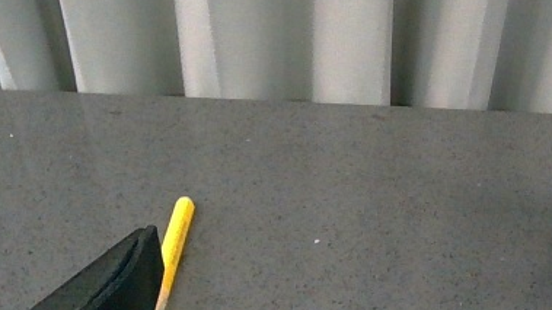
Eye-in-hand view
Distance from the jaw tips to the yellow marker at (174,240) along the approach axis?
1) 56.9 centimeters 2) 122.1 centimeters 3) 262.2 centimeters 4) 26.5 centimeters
4
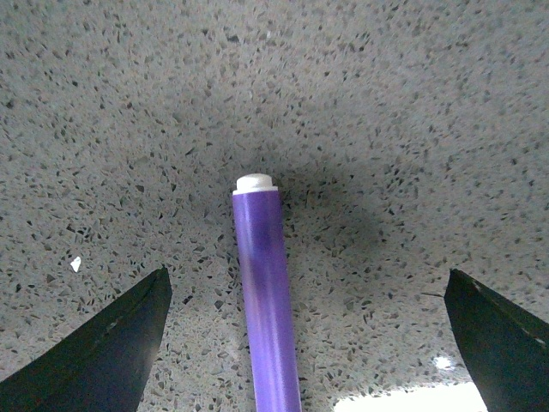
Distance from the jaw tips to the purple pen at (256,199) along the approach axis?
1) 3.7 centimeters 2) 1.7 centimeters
2
